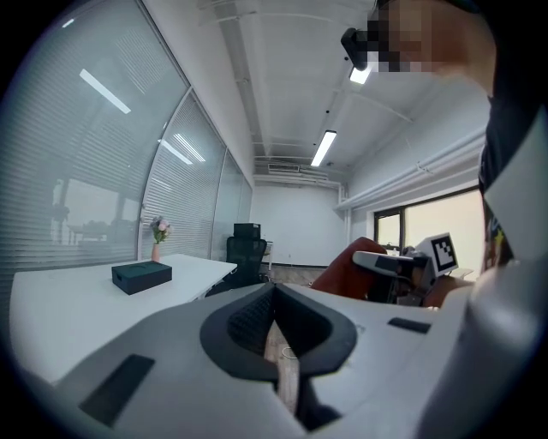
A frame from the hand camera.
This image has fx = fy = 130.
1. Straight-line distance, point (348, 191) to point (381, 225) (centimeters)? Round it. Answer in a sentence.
The distance from point (348, 191) to point (381, 225) is 147 centimeters.
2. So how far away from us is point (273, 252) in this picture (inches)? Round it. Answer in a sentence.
Seen from the camera, point (273, 252) lies at a depth of 162 inches.
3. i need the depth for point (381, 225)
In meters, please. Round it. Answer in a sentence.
Seen from the camera, point (381, 225) lies at a depth of 2.90 meters.
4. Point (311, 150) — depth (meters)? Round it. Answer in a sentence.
Point (311, 150) sits 3.38 meters from the camera.
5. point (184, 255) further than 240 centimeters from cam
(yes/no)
No
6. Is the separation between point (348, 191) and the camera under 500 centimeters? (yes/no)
Yes
